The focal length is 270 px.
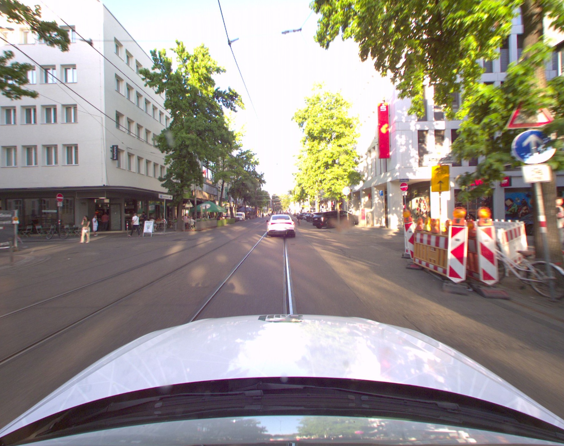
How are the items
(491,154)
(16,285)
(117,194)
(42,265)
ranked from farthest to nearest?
(117,194) → (42,265) → (16,285) → (491,154)

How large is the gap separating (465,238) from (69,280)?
30.2ft

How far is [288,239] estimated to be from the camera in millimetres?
15673

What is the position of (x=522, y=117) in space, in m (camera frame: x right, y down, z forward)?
(4.35, -1.89, 4.91)

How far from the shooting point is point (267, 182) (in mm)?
57180

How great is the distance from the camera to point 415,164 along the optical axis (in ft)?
67.4

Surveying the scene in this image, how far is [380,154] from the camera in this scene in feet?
69.3

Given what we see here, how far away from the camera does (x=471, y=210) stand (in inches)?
826

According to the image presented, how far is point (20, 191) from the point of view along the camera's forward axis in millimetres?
19759

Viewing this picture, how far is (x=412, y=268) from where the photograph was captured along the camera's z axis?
7579mm

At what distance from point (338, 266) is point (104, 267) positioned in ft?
23.4

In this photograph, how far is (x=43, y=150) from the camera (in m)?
21.1

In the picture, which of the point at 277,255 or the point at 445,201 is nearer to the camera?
the point at 277,255

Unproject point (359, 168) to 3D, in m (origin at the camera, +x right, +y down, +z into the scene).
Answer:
(8.94, -6.20, 31.35)

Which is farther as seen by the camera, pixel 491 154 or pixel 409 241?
pixel 409 241

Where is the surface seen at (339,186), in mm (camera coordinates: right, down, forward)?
(5464, -3437, 25516)

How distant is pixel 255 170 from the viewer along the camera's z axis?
56393 mm

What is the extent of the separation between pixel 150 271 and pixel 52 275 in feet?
8.31

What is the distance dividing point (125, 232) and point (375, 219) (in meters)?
22.8

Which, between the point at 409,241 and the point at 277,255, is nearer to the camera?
the point at 409,241

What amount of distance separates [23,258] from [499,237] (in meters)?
15.9

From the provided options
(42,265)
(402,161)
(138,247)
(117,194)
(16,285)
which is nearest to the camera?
(16,285)

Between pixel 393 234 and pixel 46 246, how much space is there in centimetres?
2111
